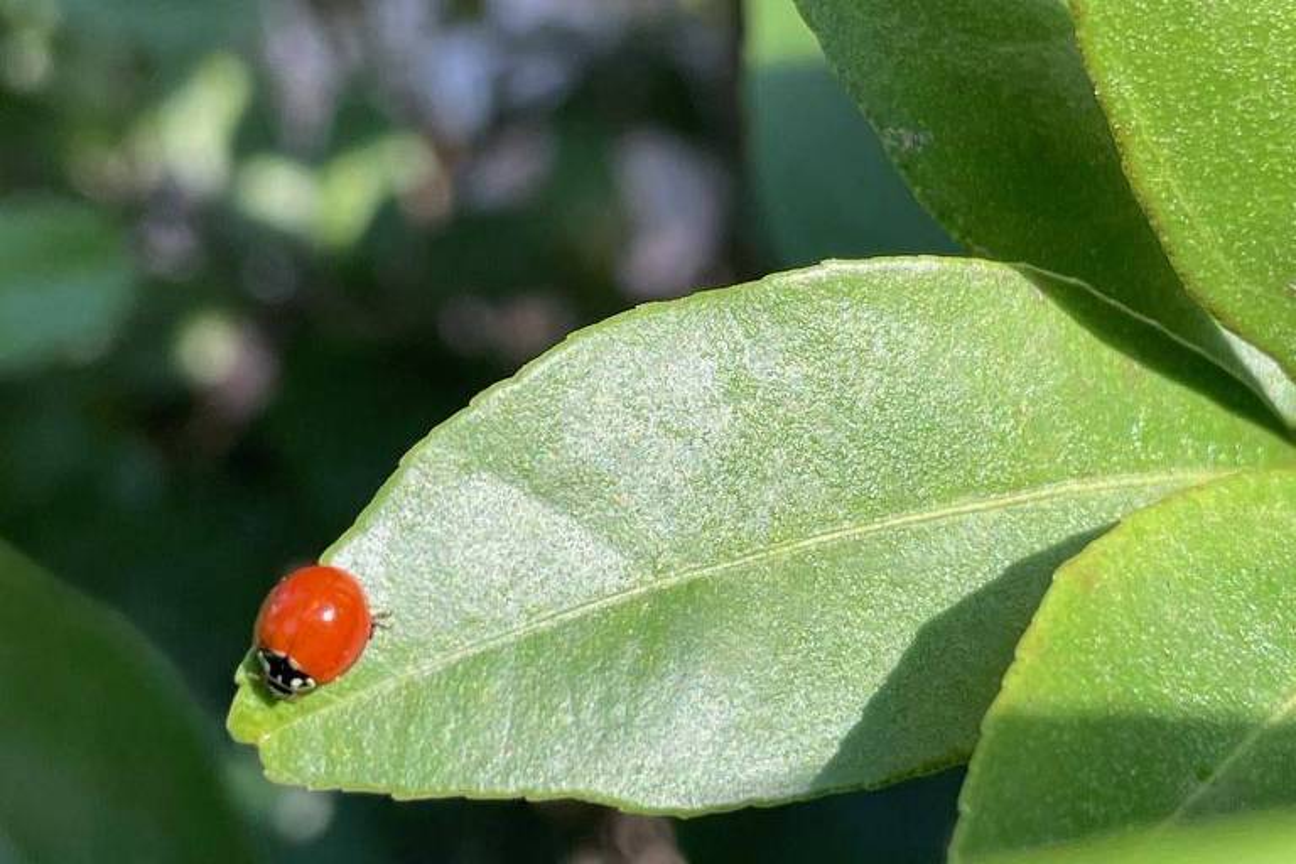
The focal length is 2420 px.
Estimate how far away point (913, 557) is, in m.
0.09
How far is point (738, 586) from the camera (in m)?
0.09
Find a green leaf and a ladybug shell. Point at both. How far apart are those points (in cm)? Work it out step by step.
Green leaf: at (753, 537), depth ≈ 9.4 cm
Ladybug shell: at (316, 621), depth ≈ 10.0 cm
Offset in the image plane ≈ 1.8 cm
Depth offset = 10.0 - 9.4 = 0.6 cm
Distance = √(offset in the image plane² + depth offset²) = √(1.8² + 0.6²) = 1.9 cm
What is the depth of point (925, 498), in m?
0.09
